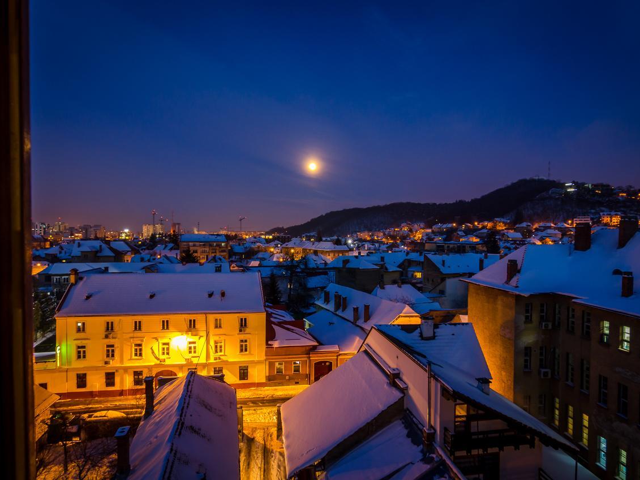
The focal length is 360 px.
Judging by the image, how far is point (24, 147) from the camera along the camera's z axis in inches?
59.5

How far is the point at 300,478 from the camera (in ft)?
42.5

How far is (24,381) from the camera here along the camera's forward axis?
1421 mm

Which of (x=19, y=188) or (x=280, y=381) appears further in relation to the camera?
(x=280, y=381)

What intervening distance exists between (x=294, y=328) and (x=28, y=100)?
28596mm

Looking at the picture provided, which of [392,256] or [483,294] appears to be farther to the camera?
[392,256]

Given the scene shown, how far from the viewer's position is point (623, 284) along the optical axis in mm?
16409

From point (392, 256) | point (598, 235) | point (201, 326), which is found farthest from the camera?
point (392, 256)

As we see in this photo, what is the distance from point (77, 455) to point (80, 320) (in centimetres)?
981

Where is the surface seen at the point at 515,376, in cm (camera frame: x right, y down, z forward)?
(1096, 764, 2013)

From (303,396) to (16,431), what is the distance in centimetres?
1715

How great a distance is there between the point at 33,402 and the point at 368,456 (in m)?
12.8

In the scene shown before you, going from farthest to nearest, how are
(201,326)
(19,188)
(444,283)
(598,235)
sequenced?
(444,283)
(201,326)
(598,235)
(19,188)

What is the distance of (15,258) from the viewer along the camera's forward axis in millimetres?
1415

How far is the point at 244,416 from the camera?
70.9ft

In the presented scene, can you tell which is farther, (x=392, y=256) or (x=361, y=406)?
(x=392, y=256)

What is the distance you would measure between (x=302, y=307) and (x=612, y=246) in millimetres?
36482

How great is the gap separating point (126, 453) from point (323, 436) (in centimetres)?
644

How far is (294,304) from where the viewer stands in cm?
5063

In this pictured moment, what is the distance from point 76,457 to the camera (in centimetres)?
1563

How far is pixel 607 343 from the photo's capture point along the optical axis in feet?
53.1

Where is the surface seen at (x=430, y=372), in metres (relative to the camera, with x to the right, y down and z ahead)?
(3.66, 4.39, 11.93)

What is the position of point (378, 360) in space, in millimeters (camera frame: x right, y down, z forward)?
(2648, 5388, 16184)
